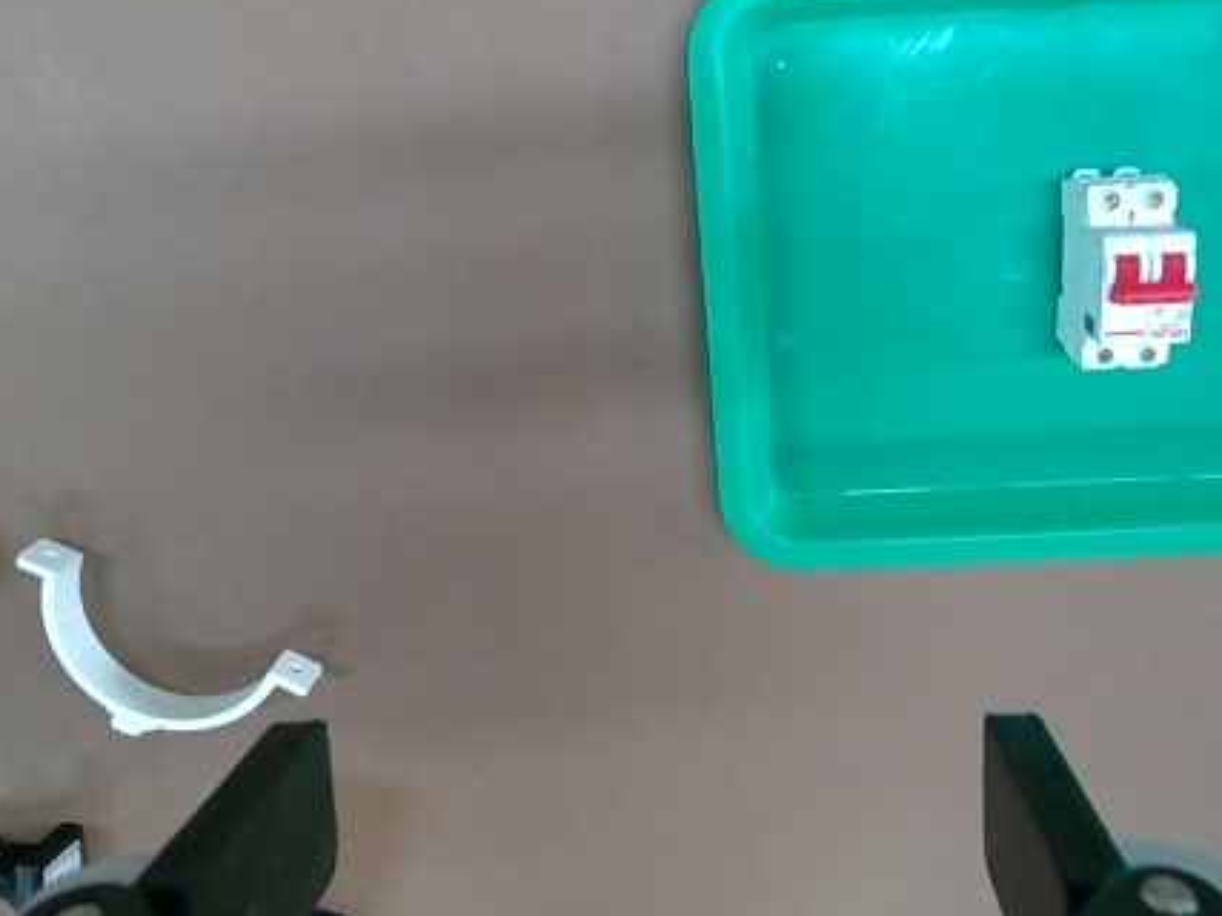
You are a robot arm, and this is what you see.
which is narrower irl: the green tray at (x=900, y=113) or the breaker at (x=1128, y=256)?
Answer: The breaker
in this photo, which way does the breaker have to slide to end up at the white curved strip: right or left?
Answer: Left
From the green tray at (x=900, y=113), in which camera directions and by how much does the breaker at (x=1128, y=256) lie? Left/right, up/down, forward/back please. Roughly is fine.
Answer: 3 inches right, 3 inches down and 2 inches back
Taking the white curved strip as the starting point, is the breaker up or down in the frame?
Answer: Up
